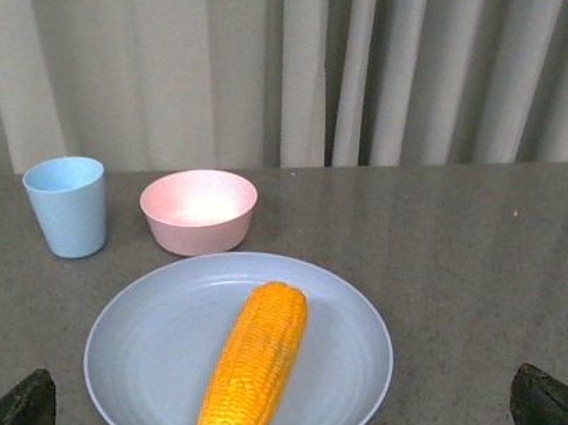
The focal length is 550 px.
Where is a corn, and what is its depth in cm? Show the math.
Position in the image: (245, 389)
Opposite edges: (217, 362), (285, 388)
Apparent size = sqrt((285 - 217)**2 + (388 - 362)**2) = 73 px
Real size ~ 4.7 cm
Distance from the camera = focal length * real size / apparent size = 550 * 4.7 / 73 = 35.4 cm
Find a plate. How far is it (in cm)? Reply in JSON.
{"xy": [157, 341], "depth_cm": 43.6}
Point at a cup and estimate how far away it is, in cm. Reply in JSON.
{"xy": [58, 211], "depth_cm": 50.8}
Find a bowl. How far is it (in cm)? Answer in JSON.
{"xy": [197, 209], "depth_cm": 60.0}
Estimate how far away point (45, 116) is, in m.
0.67
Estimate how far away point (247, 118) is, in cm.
69.1
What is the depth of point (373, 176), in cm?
69.2
